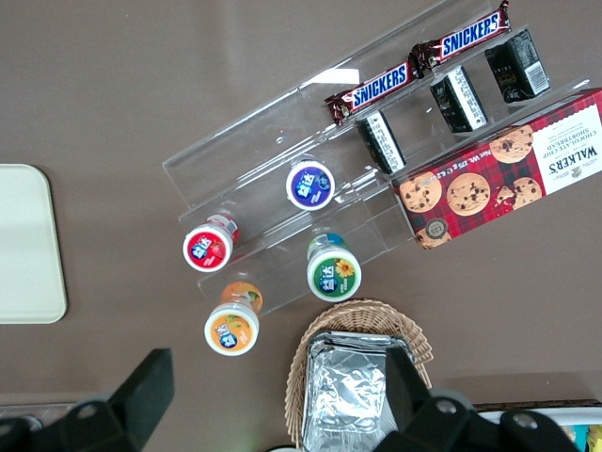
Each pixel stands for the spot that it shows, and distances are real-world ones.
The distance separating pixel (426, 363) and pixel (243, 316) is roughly 15.2 in.
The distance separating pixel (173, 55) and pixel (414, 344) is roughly 22.6 in.
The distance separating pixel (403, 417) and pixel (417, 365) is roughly 21.3 in.
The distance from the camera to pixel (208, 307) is 24.5 in.
